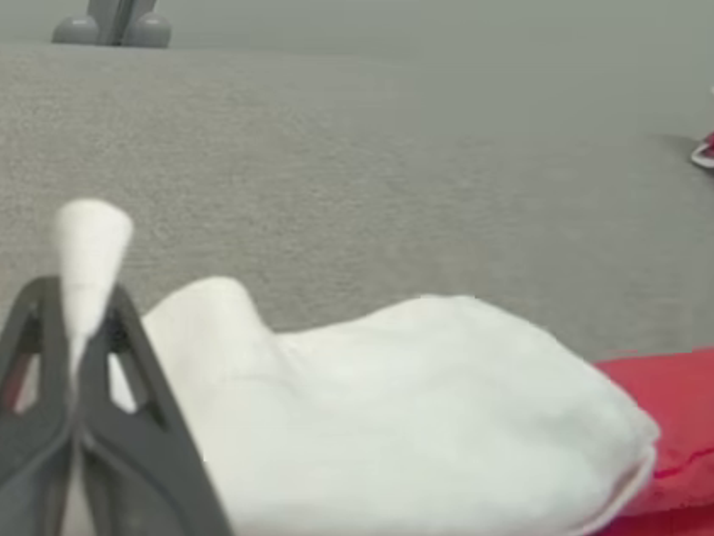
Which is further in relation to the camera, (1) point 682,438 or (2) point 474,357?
(1) point 682,438

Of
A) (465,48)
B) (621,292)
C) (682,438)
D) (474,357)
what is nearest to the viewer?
(474,357)

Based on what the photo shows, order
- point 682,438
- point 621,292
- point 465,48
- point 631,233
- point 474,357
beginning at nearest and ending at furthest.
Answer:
point 474,357, point 682,438, point 621,292, point 631,233, point 465,48

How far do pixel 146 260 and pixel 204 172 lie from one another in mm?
65

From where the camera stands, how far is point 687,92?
47.30 inches

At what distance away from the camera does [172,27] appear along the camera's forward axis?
0.743 metres

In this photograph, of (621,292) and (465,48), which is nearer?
(621,292)

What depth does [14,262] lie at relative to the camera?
0.245 metres

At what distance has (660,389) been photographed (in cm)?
24.5

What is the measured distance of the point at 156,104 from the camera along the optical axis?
36.0cm

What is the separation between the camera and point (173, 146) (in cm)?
33.5

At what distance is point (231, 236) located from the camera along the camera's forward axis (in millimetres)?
299

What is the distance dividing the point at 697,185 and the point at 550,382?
14.46 inches

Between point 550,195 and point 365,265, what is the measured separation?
0.445ft

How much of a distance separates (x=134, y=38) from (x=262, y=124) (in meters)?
0.404

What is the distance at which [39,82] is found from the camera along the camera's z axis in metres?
0.344

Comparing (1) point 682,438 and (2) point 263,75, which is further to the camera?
(2) point 263,75

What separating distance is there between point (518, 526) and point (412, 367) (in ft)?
0.105

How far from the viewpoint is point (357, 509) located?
5.33 inches

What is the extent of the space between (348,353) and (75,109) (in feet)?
0.752

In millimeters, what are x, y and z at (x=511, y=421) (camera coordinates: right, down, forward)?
(25, 27, 161)

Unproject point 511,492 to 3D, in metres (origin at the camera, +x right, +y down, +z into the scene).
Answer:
(0.024, 0.037, 0.154)

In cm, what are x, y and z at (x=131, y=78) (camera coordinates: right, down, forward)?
(-10.2, -8.9, 37.9)
